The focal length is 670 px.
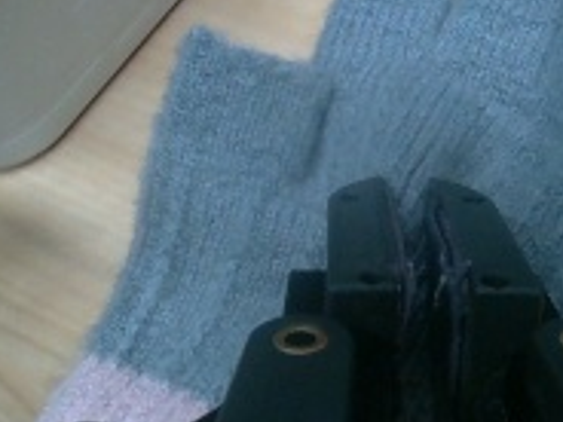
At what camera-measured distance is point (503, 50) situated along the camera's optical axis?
12.0 cm

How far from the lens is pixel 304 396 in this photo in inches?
2.51

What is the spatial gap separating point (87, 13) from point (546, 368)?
214 mm

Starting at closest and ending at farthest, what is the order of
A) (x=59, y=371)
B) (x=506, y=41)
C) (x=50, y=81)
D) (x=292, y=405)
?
(x=292, y=405), (x=506, y=41), (x=59, y=371), (x=50, y=81)

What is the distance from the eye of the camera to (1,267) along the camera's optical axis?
234mm

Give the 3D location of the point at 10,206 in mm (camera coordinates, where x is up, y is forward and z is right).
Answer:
(2, 247, -96)

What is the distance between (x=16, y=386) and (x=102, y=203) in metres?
0.066

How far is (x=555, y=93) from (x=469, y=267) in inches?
2.07

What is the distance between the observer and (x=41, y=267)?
9.08 inches

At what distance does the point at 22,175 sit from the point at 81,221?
34 mm

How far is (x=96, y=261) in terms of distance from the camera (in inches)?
8.97

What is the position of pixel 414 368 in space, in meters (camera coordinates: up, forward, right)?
(-0.022, 0.093, 0.019)

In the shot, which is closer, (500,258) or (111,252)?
(500,258)

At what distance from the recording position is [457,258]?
0.274ft

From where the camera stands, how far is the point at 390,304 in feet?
0.254

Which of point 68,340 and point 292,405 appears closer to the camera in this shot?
point 292,405

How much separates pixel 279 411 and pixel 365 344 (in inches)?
0.76

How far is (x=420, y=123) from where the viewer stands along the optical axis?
115mm

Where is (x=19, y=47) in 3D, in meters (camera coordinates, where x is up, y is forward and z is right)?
(0.053, 0.220, -0.083)

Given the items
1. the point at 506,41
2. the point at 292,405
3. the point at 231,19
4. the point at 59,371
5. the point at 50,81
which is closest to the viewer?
the point at 292,405

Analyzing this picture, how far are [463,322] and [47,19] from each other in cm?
19.3

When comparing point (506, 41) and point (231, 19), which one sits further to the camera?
point (231, 19)

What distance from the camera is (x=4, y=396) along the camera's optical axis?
210 millimetres
